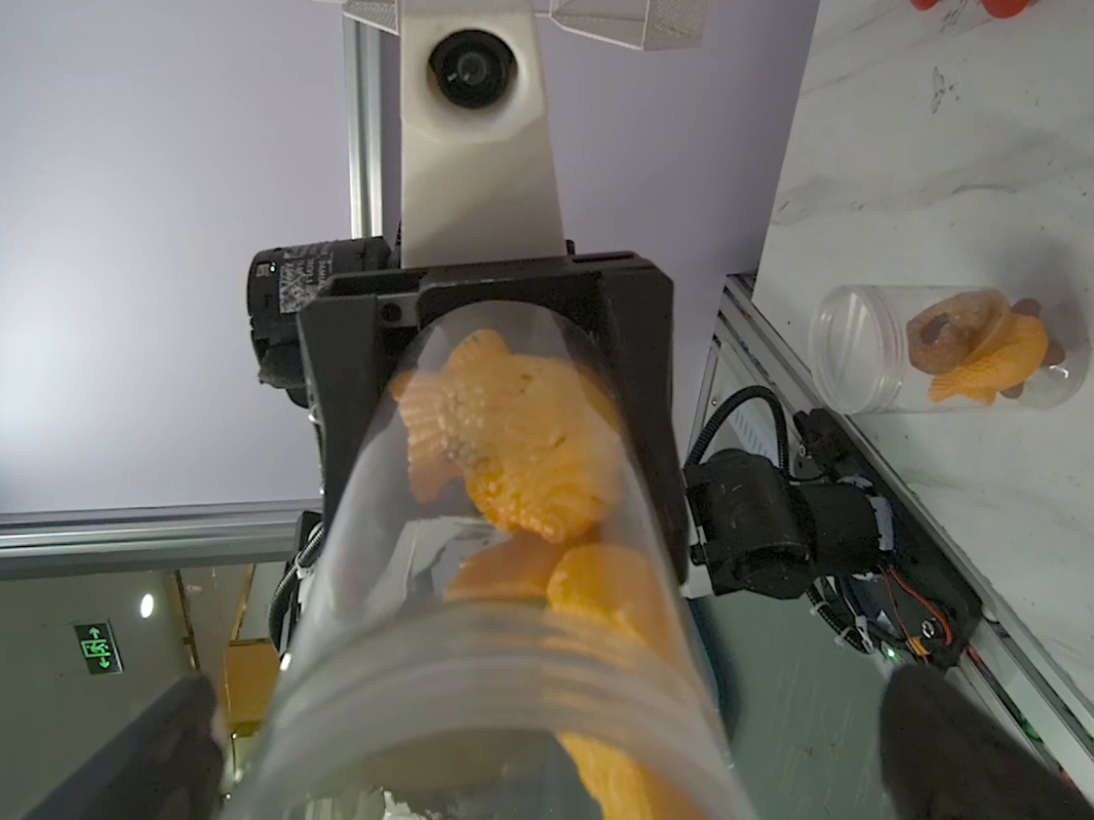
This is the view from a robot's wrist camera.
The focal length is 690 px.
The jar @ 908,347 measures 6.4 cm across.
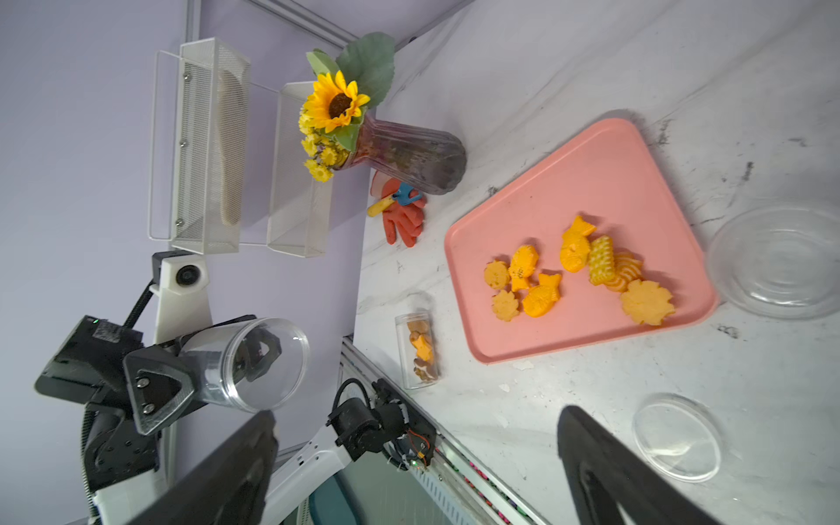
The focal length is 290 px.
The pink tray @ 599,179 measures 31.2 cm across.
